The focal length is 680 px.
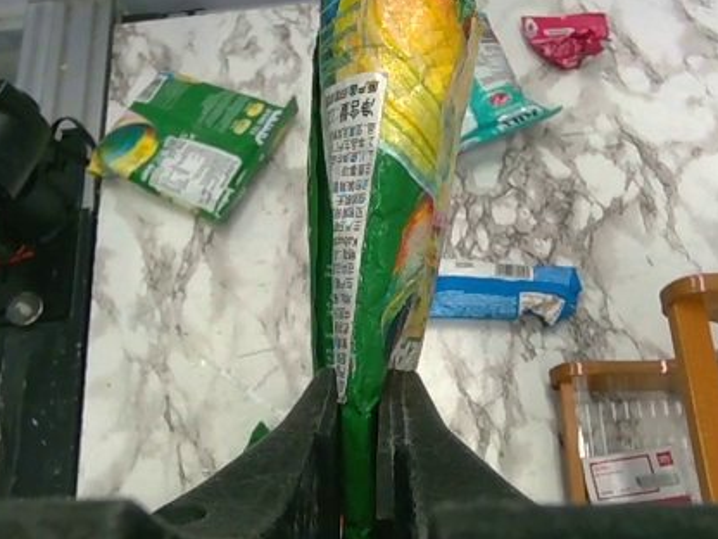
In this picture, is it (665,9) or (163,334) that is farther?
(665,9)

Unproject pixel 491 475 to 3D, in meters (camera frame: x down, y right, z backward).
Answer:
(0.026, 0.017, -0.085)

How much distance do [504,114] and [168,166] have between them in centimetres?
30.0

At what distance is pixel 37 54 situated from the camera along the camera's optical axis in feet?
2.375

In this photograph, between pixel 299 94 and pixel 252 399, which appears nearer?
pixel 252 399

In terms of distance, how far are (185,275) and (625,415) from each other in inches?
14.74

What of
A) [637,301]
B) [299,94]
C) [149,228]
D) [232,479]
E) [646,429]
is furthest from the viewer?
[299,94]

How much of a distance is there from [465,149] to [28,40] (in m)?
0.476

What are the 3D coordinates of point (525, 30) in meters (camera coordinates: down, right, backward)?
(-0.241, 0.169, -0.685)

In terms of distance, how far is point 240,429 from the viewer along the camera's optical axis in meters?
0.519

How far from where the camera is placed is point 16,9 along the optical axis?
0.758 m

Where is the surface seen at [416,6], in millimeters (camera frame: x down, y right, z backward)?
(-48, 11, -126)

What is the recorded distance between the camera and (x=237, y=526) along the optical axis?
0.067 m

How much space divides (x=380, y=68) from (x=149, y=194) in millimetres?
543

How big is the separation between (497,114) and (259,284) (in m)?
0.256

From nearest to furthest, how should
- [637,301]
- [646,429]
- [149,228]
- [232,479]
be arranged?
[232,479] < [646,429] < [637,301] < [149,228]

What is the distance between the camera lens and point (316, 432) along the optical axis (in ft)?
0.338

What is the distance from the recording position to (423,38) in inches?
4.93

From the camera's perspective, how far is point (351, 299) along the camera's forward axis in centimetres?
12.3

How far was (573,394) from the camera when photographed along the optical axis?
485 mm

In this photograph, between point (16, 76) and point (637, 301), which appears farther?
point (16, 76)

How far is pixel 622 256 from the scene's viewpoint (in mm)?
564

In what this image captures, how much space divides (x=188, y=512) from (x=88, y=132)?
0.636 m
